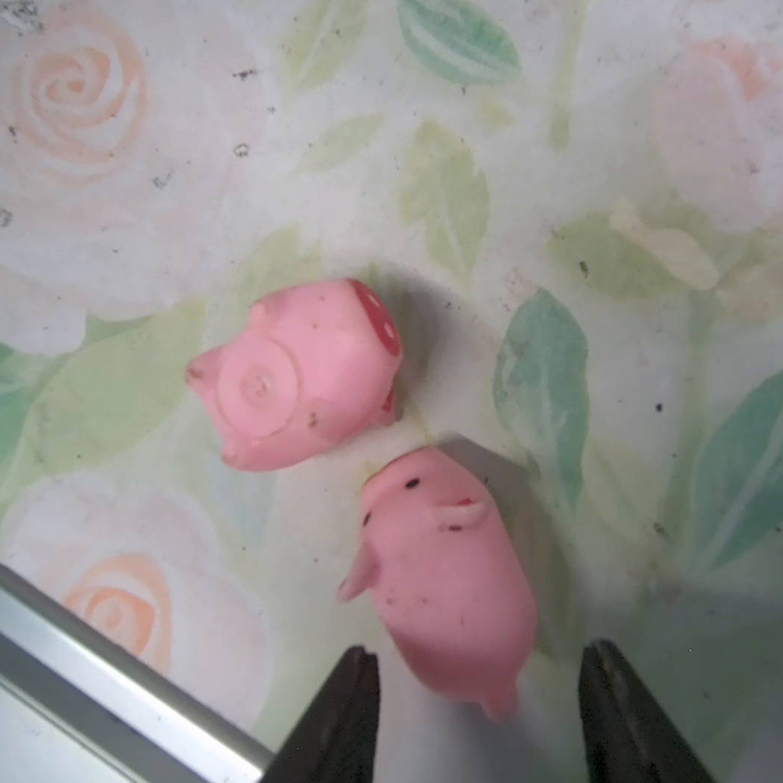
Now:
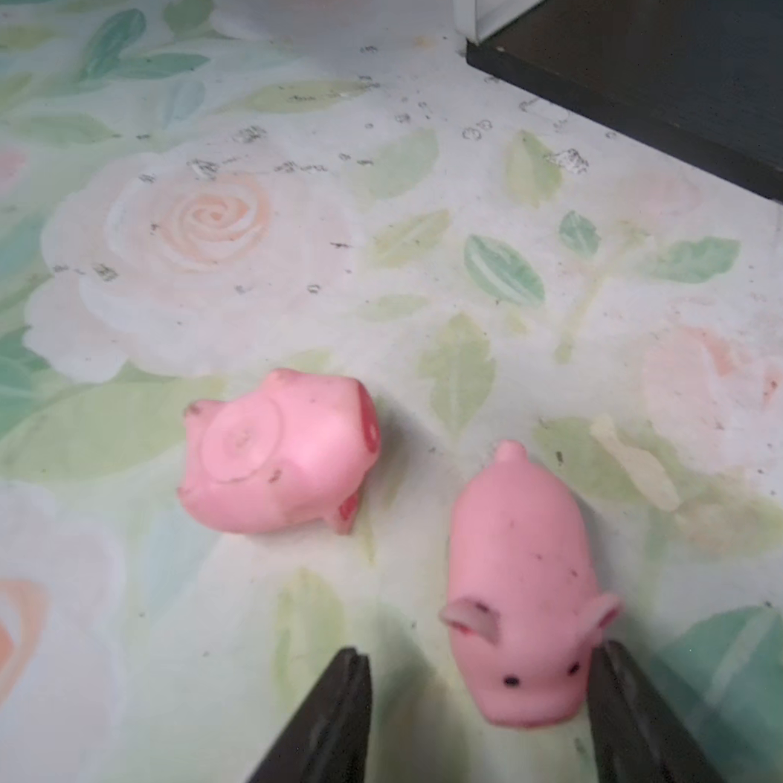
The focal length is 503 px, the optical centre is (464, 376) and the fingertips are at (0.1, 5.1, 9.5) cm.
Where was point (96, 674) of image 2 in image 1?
[232, 604]
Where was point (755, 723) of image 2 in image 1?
out of view
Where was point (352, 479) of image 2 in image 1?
[384, 384]
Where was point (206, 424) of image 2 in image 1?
[215, 383]
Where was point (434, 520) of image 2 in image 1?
[474, 378]
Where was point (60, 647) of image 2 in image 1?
[190, 594]
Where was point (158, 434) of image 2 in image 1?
[165, 384]
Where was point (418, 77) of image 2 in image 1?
out of view
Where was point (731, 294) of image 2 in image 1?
out of view
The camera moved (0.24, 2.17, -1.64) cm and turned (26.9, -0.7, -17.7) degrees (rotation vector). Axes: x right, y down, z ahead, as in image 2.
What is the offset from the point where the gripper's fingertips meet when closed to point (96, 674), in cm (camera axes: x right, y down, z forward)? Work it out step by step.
Same point in image 1: (232, 604)
Lens distortion: small
With the camera's turn undone = (232, 604) rotated by (-26.9, 0.7, 17.7) degrees = (28, 856)
Parallax in y = 856 − 674 = 182 px
Pixels from centre = 856 − 376 = 480 px
Depth = (focal length × move down − pixels from centre × move ahead) / parallax = (503 × 2.17 − 480 × (-1.64)) / 182 = (1091.51 − (-787.2)) / 182 = 1878.71 / 182 = 10.3 cm
Right of the camera ≈ -7.6 cm
Down from the camera ≈ 5.7 cm
From the fingertips = (right, down, depth) − fingertips = (-7.6, 5.7, 10.3) − (0.1, 5.1, 9.5) = (-7.7, 0.6, 0.8) cm
Between the fingers? no
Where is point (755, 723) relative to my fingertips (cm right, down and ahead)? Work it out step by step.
Same point in image 1: out of view, so can't triangulate
Depth ≈ 10.3 cm
Right of the camera ≈ 6.0 cm
Down from the camera ≈ 6.6 cm
From the fingertips = (right, down, depth) − fingertips = (6.0, 6.6, 10.3) − (0.1, 5.1, 9.5) = (5.9, 1.5, 0.8) cm
Between the fingers? no
